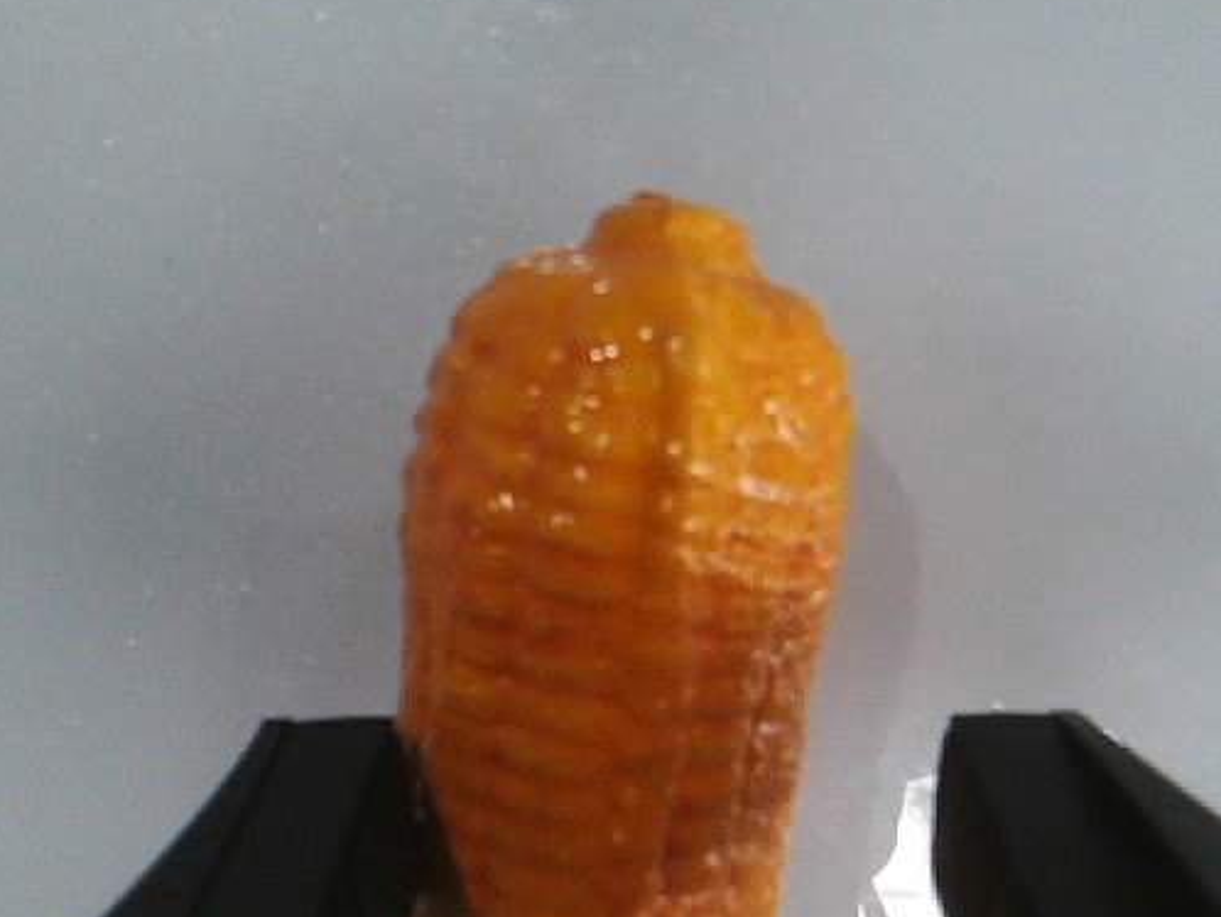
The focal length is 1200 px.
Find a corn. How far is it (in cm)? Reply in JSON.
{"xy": [614, 660], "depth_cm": 10.8}
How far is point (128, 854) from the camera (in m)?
0.171
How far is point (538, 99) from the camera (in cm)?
15.4
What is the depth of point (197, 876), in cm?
8.8
